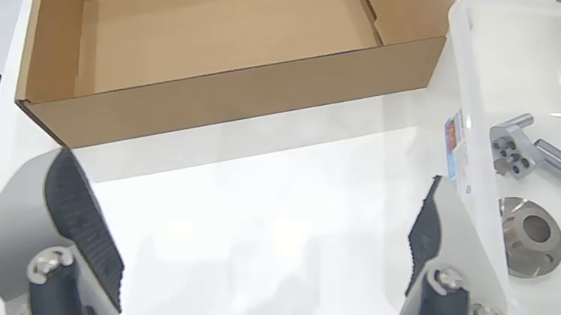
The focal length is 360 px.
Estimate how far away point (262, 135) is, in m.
0.290
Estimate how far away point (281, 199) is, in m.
0.268
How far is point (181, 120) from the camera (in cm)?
28.3
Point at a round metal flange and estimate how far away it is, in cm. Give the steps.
Location: (532, 235)
Endpoints: (528, 200), (538, 276)
Size in the image = sqrt((538 - 528)^2 + (276 - 200)^2) = 77 px
True size: about 5.1 cm
Distance = focal length * true size / size in the image = 360 * 5.1 / 77 = 23.8 cm
